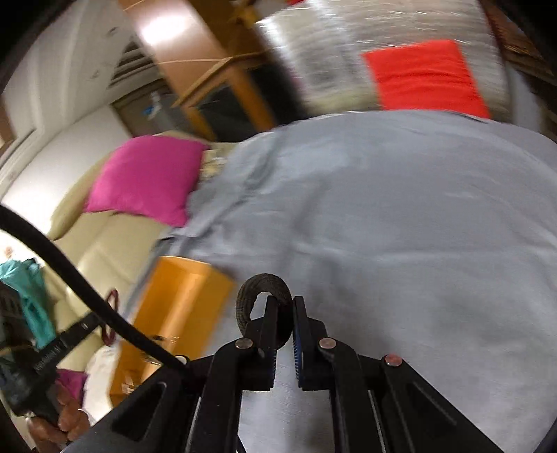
| deeper of the spot at (x=439, y=357) and the orange box @ (x=181, y=300) | orange box @ (x=181, y=300) |
| the spot at (x=172, y=242) compared to the spot at (x=190, y=103), nearer | spot at (x=172, y=242) |
| viewer distance to the spot at (x=118, y=363) (inches) | 11.9 |
| the spot at (x=389, y=343) camera range (inches) | 7.0 |
| sensor-to-spot at (x=365, y=174) distance (inches) | 15.6 |
| estimated 3D distance, the spot at (x=365, y=174) to the orange box @ (x=181, y=300) (inches) | 17.5 |
